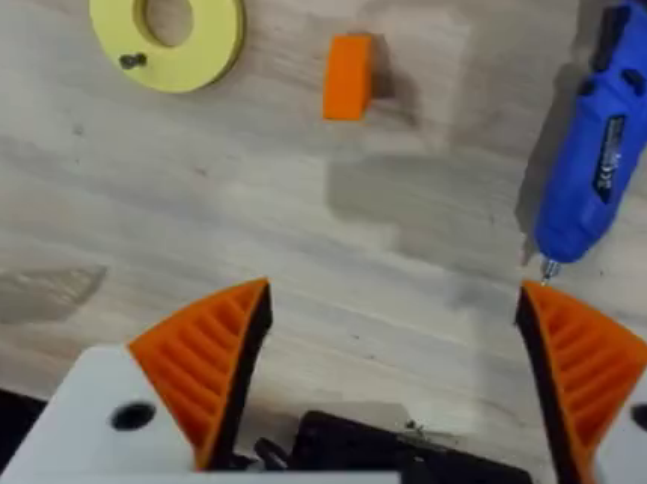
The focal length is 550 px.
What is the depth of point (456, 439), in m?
0.462
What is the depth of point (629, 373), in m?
0.120
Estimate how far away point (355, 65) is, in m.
0.285
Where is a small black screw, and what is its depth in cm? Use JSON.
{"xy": [131, 59], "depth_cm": 32.8}
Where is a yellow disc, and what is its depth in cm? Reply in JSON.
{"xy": [171, 70], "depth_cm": 34.0}
